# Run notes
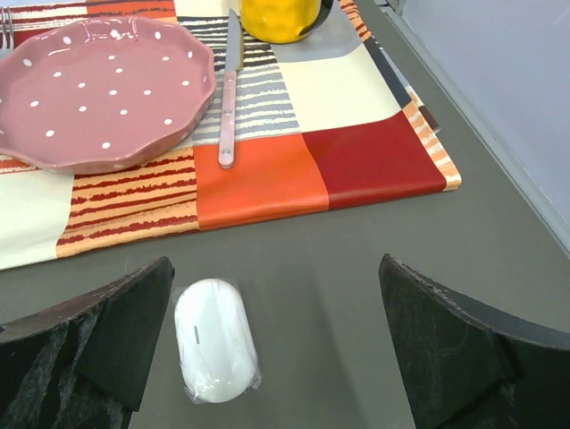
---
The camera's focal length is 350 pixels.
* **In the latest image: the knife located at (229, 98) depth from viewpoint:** 310 millimeters.
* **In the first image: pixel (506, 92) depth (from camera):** 342 millimeters.
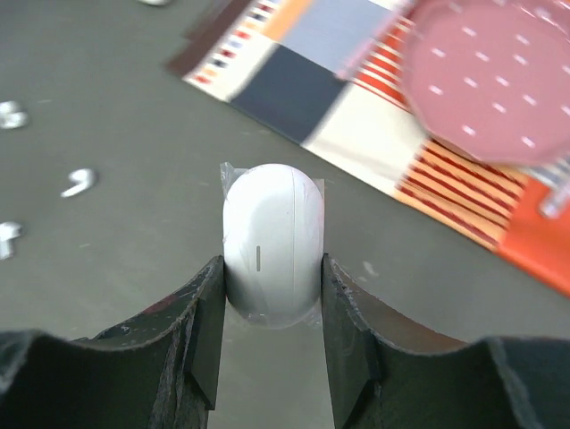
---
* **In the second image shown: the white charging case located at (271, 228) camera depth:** 127 millimeters.
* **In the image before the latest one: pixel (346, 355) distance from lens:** 205 millimeters.
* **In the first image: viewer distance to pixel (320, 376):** 199 millimeters.
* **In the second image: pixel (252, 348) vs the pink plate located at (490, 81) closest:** Pixel (252, 348).
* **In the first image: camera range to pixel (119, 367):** 100 millimeters.
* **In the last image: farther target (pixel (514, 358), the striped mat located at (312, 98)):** The striped mat located at (312, 98).
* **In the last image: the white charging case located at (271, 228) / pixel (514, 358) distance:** 98 millimeters.
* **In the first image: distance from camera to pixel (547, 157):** 300 millimeters.
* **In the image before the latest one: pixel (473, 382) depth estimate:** 78 millimeters.
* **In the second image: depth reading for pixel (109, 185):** 334 millimeters.
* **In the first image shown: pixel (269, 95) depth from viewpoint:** 325 millimeters.
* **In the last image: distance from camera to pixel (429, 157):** 321 millimeters.
